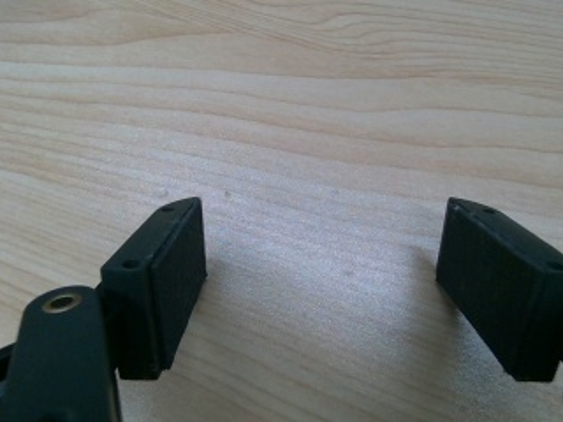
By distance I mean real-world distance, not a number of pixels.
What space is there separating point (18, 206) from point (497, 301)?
0.130 metres

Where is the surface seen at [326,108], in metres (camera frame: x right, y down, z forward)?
(0.016, -0.036, 0.133)

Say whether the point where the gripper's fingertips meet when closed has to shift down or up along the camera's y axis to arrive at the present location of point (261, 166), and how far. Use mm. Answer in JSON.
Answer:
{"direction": "up", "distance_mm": 21}

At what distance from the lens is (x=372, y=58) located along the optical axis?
14.4cm

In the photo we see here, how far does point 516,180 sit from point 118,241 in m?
0.121

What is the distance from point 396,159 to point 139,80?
9.7 centimetres

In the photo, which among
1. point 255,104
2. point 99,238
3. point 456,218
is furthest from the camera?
point 255,104

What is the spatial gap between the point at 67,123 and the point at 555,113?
6.64 inches

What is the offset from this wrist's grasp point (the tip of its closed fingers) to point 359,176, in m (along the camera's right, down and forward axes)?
(0.013, -0.017, 0.007)

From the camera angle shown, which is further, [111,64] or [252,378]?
[111,64]

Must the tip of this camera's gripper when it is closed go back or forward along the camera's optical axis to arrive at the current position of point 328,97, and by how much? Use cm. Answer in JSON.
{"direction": "forward", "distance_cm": 2.3}

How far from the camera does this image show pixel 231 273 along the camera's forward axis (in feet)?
0.345

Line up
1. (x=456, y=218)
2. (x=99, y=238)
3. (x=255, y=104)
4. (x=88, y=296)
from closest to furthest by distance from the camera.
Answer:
1. (x=88, y=296)
2. (x=456, y=218)
3. (x=99, y=238)
4. (x=255, y=104)

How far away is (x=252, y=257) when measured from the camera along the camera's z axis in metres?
0.107

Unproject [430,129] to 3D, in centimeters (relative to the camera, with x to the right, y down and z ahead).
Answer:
(5.0, -2.8, 12.7)

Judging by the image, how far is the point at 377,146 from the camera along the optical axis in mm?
124

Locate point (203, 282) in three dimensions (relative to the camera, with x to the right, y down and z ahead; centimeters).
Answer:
(-2.1, 1.9, 10.2)

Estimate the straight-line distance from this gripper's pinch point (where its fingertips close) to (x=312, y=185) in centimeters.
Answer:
1.6

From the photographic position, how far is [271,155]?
124mm

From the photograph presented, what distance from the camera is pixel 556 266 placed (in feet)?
0.198

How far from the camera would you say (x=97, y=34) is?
15.5 cm

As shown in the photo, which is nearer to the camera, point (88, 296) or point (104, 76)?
point (88, 296)

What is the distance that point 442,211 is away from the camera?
11.2 centimetres

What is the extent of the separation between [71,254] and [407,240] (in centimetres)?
9.5

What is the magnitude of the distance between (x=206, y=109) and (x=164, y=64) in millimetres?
30

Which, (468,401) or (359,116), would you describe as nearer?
(468,401)

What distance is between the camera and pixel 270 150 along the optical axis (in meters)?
0.125
